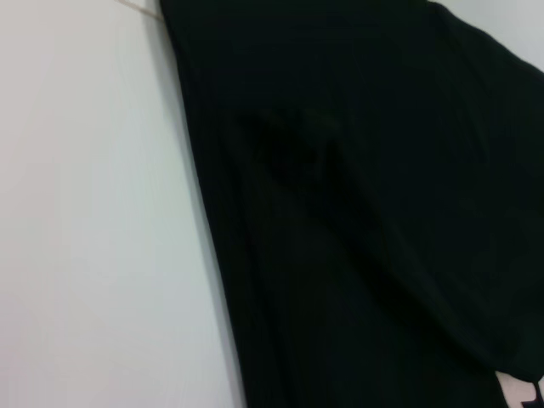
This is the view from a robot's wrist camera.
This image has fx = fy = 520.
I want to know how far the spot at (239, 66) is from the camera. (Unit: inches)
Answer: Estimated at 11.2 in.
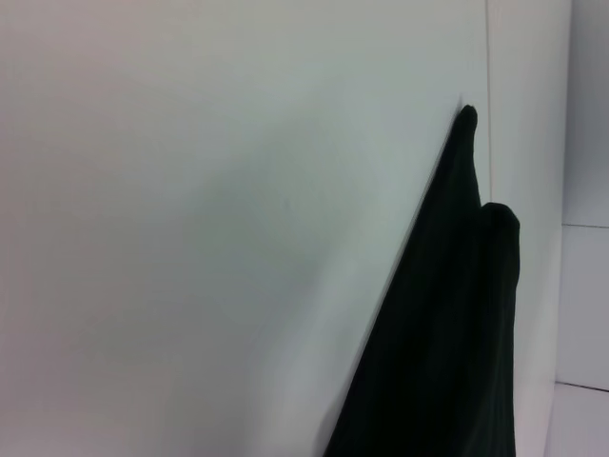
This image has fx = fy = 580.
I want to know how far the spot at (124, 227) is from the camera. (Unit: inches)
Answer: Estimated at 4.2 in.
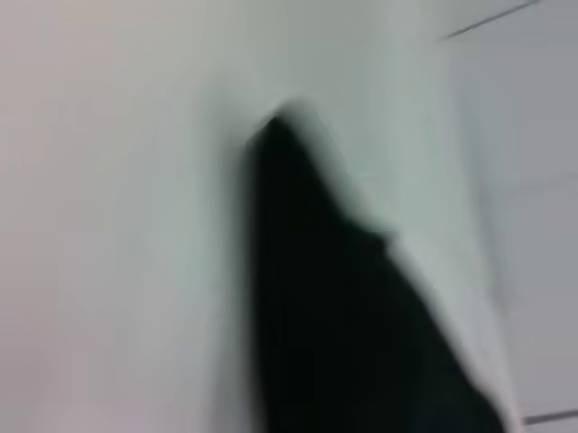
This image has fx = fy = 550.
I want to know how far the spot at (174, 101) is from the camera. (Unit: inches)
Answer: Estimated at 10.9 in.
